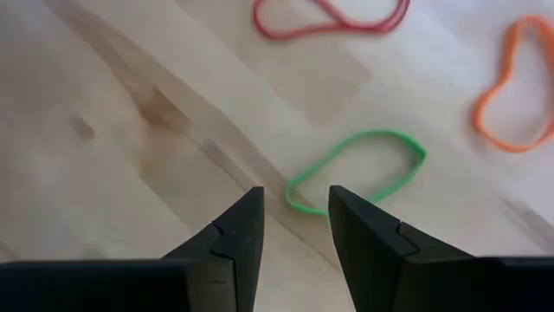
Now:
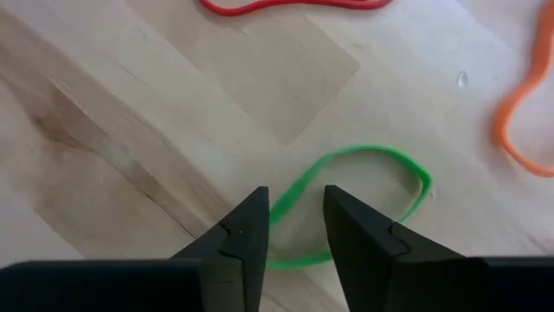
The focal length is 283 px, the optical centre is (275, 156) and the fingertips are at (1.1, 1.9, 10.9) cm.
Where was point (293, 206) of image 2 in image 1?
[319, 172]
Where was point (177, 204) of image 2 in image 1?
[239, 171]
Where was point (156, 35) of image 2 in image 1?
[227, 50]
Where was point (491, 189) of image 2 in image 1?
[471, 161]
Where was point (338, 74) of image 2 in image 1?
[357, 79]
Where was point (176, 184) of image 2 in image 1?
[238, 156]
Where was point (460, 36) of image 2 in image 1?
[447, 54]
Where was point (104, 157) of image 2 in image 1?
[187, 137]
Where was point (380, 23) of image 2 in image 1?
[388, 44]
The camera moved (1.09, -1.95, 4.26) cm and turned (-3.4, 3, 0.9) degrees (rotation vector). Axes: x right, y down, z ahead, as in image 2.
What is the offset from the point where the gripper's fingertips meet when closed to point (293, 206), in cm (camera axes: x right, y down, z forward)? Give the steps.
Same point in image 1: (319, 172)
Lens distortion: small
Without the rotation = (319, 172) rotated by (3.4, -3, -0.9) degrees = (304, 155)
Parallax in y = 155 − 206 = -51 px
Pixels from centre = 155 − 156 = -1 px
Depth = (focal length × move down − pixels from centre × move ahead) / parallax = (283 × (-1.95) − (-1) × 4.26) / (-51) = (-551.85 − (-4.26)) / (-51) = -547.59 / (-51) = 10.7 cm
Right of the camera = (x − centre x) × depth / focal length = (293 − 275) × 10.7 / 283 = 0.7 cm
Down from the camera = (y − centre y) × depth / focal length = (206 − 156) × 10.7 / 283 = 1.9 cm
Offset = (right, down, depth) − fingertips = (0.7, 1.9, 10.7) − (1.1, 1.9, 10.9) = (-0.4, 0.0, -0.2) cm
Would the fingertips close on that exact spot? yes
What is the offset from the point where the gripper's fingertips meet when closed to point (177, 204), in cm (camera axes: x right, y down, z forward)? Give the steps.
Same point in image 1: (239, 171)
Lens distortion: small
Without the rotation = (239, 171) rotated by (3.4, -3, -0.9) degrees = (224, 155)
Parallax in y = 155 − 204 = -49 px
Pixels from centre = 155 − 156 = -1 px
Depth = (focal length × move down − pixels from centre × move ahead) / parallax = (283 × (-1.95) − (-1) × 4.26) / (-49) = (-551.85 − (-4.26)) / (-49) = -547.59 / (-49) = 11.2 cm
Right of the camera = (x − centre x) × depth / focal length = (177 − 275) × 11.2 / 283 = -3.9 cm
Down from the camera = (y − centre y) × depth / focal length = (204 − 156) × 11.2 / 283 = 1.9 cm
Offset = (right, down, depth) − fingertips = (-3.9, 1.9, 11.2) − (1.1, 1.9, 10.9) = (-5.0, 0.0, 0.3) cm
Would the fingertips close on that exact spot? maybe
